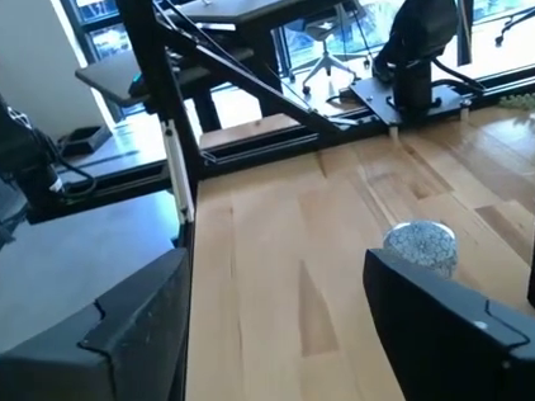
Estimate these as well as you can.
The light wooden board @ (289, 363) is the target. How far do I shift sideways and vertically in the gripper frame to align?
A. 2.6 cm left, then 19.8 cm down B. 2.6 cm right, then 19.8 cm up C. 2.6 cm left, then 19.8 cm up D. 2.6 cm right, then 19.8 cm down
D.
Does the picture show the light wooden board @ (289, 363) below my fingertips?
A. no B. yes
B.
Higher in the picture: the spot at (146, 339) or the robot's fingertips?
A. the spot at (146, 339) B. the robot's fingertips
B.
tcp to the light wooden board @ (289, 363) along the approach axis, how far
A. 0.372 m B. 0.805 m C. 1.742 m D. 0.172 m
D.
